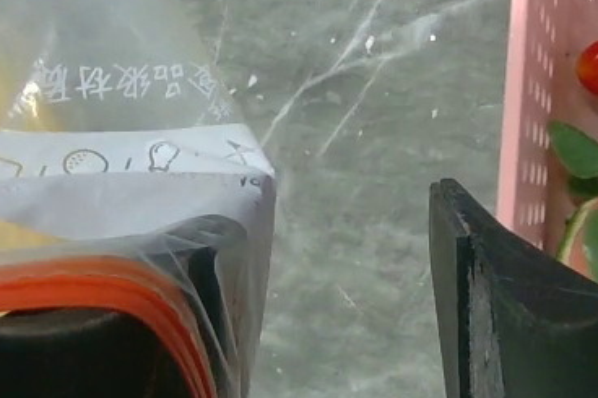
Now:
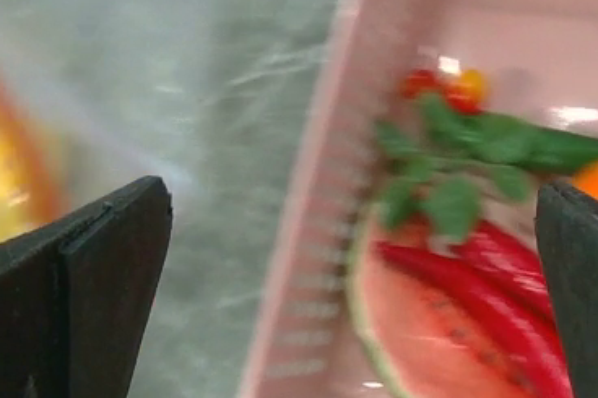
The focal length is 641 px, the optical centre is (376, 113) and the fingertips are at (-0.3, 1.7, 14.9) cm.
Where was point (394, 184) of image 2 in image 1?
[595, 217]
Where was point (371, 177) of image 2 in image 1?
[545, 205]
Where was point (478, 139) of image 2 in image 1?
out of view
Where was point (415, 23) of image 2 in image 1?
out of view
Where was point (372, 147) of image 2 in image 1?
[547, 160]
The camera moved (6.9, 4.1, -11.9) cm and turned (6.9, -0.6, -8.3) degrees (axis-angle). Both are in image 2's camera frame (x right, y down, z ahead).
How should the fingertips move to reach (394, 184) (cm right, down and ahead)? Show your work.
In image 1: (595, 217)
Lens distortion: small
Corrected for the turn = (595, 217) rotated by (-6.9, 0.6, 8.3) degrees = (586, 331)
Disparity in x = 586 - 394 = 192 px
Pixels from centre = 586 - 376 = 210 px
Depth = (focal length · move right - pixels from centre · move ahead) / disparity = (641 · 6.9 - 210 · (-11.9)) / 192 = (4422.9 - (-2499)) / 192 = 6921.9 / 192 = 36.1 cm
Right of the camera = (x - centre x) · depth / focal length = (394 - 376) · 36.1 / 641 = 1.0 cm
Down from the camera = (y - centre y) · depth / focal length = (184 - 113) · 36.1 / 641 = 4.0 cm
Offset = (right, down, depth) - fingertips = (1.0, 4.0, 36.1) - (-0.3, 1.7, 14.9) = (1.3, 2.3, 21.2) cm
Between the fingers? no
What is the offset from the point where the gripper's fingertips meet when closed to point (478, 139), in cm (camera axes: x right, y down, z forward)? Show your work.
In image 1: out of view, so can't triangulate
Depth ≈ 33.6 cm
Right of the camera = (x - centre x) · depth / focal length = (478 - 376) · 33.6 / 641 = 5.3 cm
Down from the camera = (y - centre y) · depth / focal length = (139 - 113) · 33.6 / 641 = 1.4 cm
Offset = (right, down, depth) - fingertips = (5.3, 1.4, 33.6) - (-0.3, 1.7, 14.9) = (5.6, -0.3, 18.7) cm
Between the fingers? no
